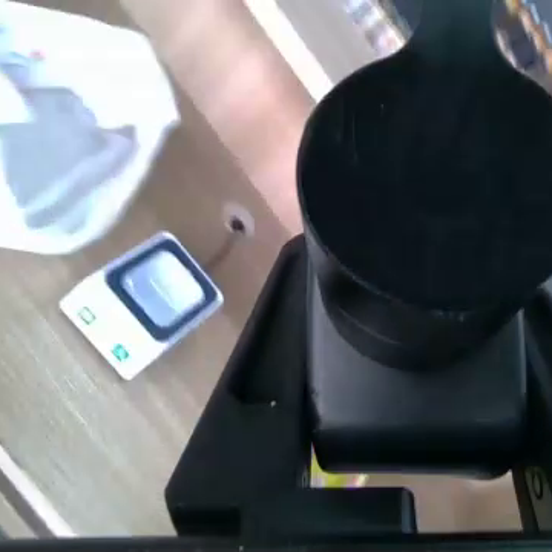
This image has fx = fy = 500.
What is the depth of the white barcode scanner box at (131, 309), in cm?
45.8
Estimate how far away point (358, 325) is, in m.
0.070
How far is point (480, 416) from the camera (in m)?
0.080
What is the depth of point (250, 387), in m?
0.085
